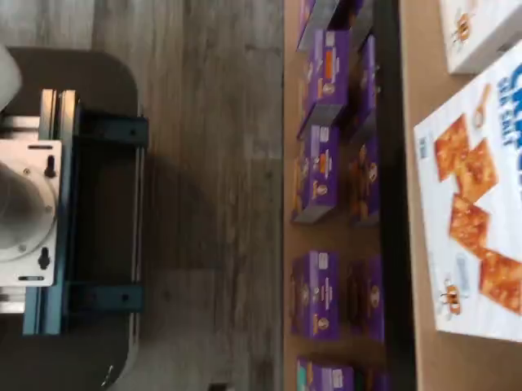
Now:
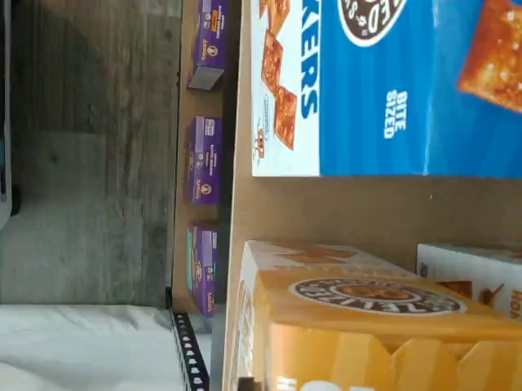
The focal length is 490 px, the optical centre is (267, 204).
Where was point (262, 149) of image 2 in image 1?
[456, 305]
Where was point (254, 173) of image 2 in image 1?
[439, 328]
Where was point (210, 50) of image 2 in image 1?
[320, 189]
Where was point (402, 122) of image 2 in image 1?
out of view
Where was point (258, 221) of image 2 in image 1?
[448, 378]
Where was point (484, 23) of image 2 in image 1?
out of view
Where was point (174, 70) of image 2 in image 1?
[276, 206]
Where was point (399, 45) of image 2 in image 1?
out of view
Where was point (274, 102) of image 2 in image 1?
[478, 262]
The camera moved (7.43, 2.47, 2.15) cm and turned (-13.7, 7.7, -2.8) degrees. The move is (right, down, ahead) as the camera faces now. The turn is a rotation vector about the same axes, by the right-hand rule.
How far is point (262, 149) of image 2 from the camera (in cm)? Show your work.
In image 1: (456, 305)
Lens distortion: small
Without the rotation = (456, 305) rotated by (13.7, -7.7, 2.8) degrees = (378, 192)
Parallax in x = 378 − 262 = 116 px
Pixels from centre = 378 − 267 = 111 px
Depth = (focal length × move right − pixels from centre × move ahead) / parallax = (490 × 7.43 − 111 × 2.15) / 116 = (3640.7 − 238.65) / 116 = 3402.05 / 116 = 29.3 cm
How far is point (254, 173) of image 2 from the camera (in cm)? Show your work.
In image 1: (439, 328)
Lens distortion: small
Without the rotation = (439, 328) rotated by (13.7, -7.7, 2.8) degrees = (361, 212)
Parallax in x = 361 − 254 = 107 px
Pixels from centre = 361 − 267 = 94 px
Depth = (focal length × move right − pixels from centre × move ahead) / parallax = (490 × 7.43 − 94 × 2.15) / 107 = (3640.7 − 202.1) / 107 = 3438.6 / 107 = 32.1 cm
